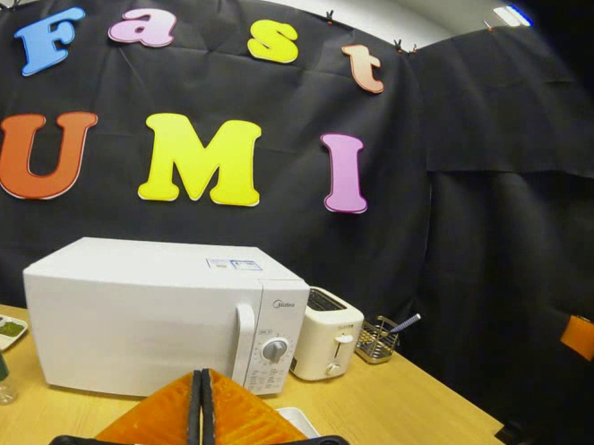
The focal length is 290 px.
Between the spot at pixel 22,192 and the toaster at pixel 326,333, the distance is 827 mm.
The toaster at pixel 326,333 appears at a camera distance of 462 mm.
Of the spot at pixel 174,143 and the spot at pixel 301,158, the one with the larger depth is the spot at pixel 301,158.
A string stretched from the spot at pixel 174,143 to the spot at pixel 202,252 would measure 410 mm.
